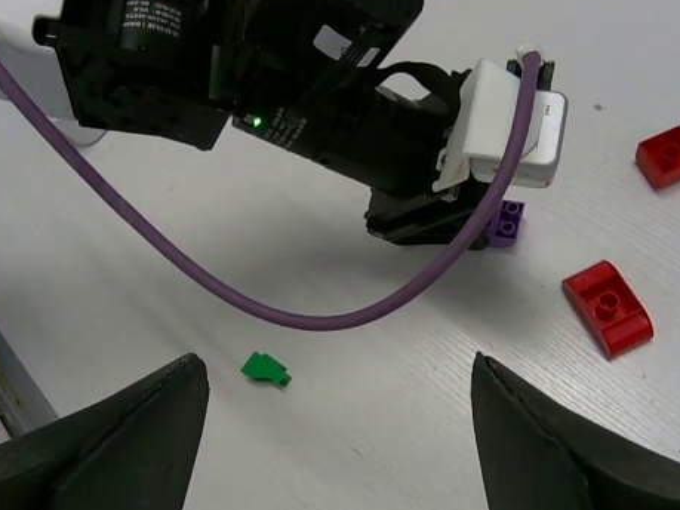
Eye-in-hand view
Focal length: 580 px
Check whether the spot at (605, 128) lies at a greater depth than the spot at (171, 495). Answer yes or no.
Yes

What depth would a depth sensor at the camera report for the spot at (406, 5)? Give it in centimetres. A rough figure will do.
26

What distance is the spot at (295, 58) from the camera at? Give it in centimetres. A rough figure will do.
28

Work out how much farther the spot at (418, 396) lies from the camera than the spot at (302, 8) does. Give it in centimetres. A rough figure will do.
15

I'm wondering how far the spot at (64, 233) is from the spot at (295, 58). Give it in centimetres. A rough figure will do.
38

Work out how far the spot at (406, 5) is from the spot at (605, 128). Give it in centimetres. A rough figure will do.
26

